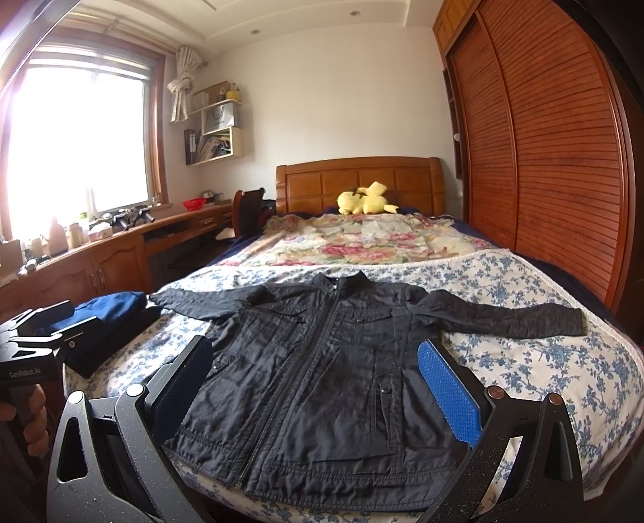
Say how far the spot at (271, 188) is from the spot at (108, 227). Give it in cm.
About 151 cm.
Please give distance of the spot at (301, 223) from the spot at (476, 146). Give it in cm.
About 137 cm.
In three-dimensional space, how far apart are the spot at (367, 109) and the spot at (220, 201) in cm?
About 163 cm.
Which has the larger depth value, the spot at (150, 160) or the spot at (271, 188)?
The spot at (271, 188).
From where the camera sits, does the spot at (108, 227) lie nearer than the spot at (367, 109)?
Yes.
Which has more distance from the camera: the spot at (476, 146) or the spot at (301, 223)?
The spot at (301, 223).
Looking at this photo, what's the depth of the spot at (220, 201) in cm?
About 227 cm.
